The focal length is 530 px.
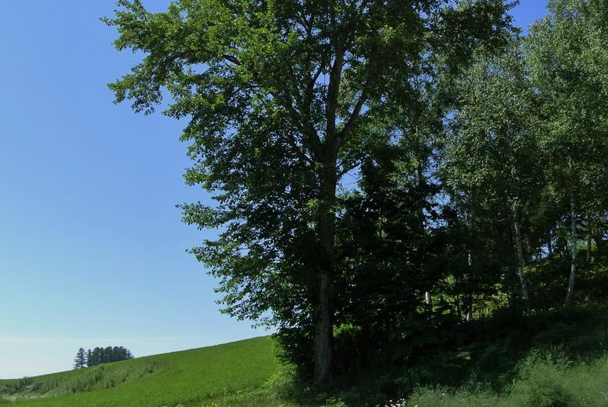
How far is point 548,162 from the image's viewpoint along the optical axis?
25.8 meters

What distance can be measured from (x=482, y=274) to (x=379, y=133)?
31.4 ft

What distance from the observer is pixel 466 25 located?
73.5ft

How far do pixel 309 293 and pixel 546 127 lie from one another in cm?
1432

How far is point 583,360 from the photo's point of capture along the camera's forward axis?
42.1ft

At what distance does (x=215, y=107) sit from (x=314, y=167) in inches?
168

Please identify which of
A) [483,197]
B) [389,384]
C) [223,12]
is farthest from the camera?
[483,197]

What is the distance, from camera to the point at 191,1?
2159 cm

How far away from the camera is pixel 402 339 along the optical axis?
1839 centimetres

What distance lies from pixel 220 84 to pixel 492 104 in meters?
13.2

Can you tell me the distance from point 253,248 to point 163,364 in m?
26.2

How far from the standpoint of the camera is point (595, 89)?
2209 centimetres

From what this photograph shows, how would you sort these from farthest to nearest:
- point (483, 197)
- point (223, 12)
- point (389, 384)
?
point (483, 197) > point (223, 12) > point (389, 384)

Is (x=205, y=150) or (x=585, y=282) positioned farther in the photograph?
(x=585, y=282)

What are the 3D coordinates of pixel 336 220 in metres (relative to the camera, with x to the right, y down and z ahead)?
(1.37, 0.73, 21.95)

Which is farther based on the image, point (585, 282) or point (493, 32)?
point (585, 282)

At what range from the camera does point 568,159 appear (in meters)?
25.2

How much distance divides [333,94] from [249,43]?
4.41 metres

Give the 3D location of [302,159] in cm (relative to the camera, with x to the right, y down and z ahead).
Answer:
(-1, -170, 2129)

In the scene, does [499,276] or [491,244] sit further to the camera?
[491,244]

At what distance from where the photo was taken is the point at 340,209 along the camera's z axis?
20519mm

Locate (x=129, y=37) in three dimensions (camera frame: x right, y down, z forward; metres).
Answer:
(-6.35, -6.06, 21.29)

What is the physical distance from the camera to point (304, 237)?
795 inches
